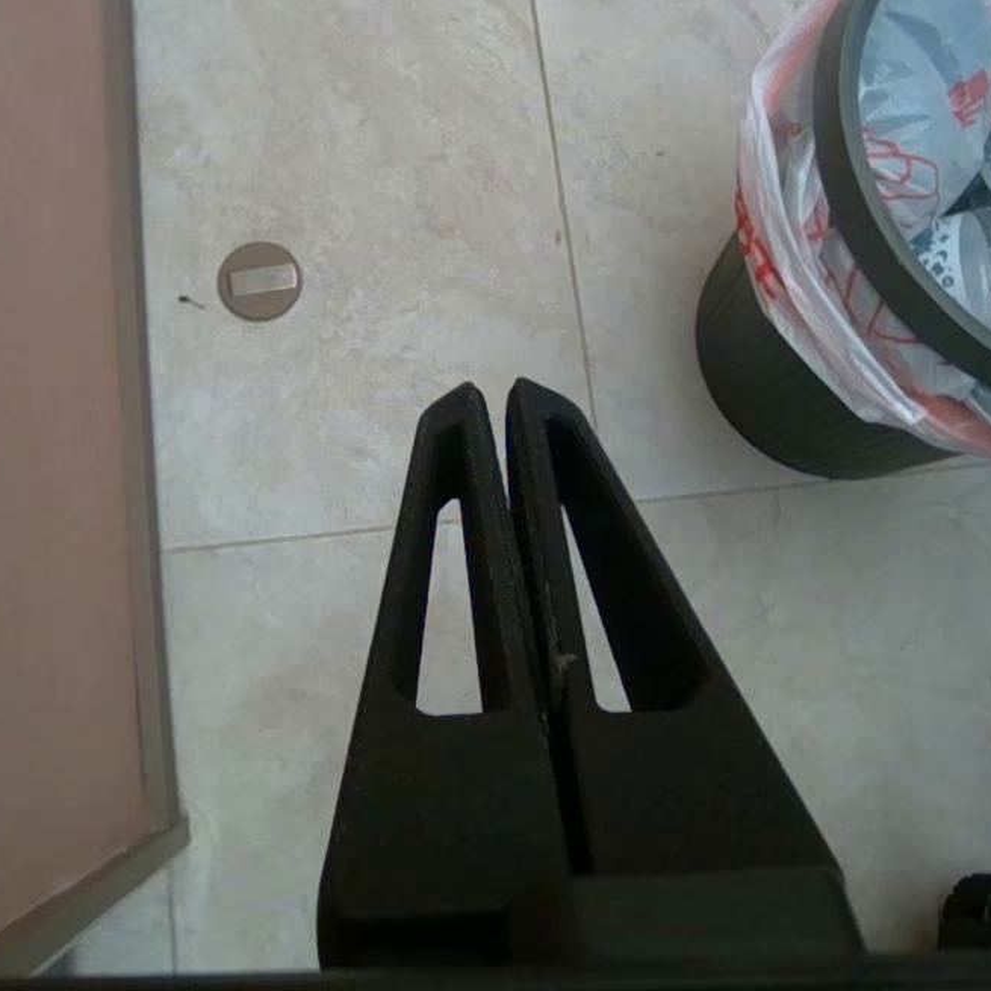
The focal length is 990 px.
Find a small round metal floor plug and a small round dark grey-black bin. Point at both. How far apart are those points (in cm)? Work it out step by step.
Small round metal floor plug: pixel (257, 285), depth ≈ 70.2 cm
Small round dark grey-black bin: pixel (782, 406), depth ≈ 58.6 cm
Gap in the image plane ≈ 34.3 cm
Depth gap = 70.2 - 58.6 = 11.6 cm
Distance = √(gap in the image plane² + depth gap²) = √(34.3² + 11.6²) = 36.2 cm
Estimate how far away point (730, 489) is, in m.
0.664
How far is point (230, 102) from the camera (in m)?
0.736
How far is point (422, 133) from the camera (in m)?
0.735
